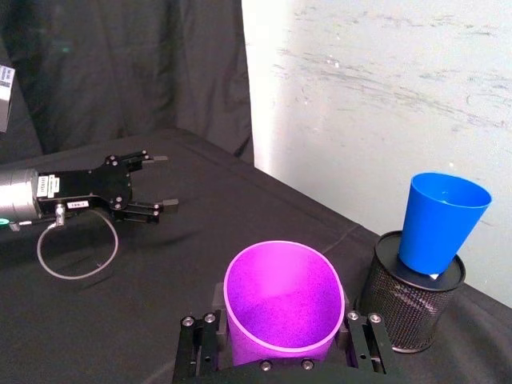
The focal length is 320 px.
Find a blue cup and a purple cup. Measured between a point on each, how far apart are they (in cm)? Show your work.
Blue cup: pixel (446, 204), depth ≈ 24.9 cm
Purple cup: pixel (283, 291), depth ≈ 17.1 cm
Offset across the image ≈ 14.4 cm
Depth offset = 24.9 - 17.1 = 7.8 cm
Distance = sqrt(offset across the image^2 + depth offset^2) = sqrt(14.4^2 + 7.8^2) = 16.4 cm
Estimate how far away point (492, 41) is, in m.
0.519
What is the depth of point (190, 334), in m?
0.135
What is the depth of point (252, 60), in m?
0.993
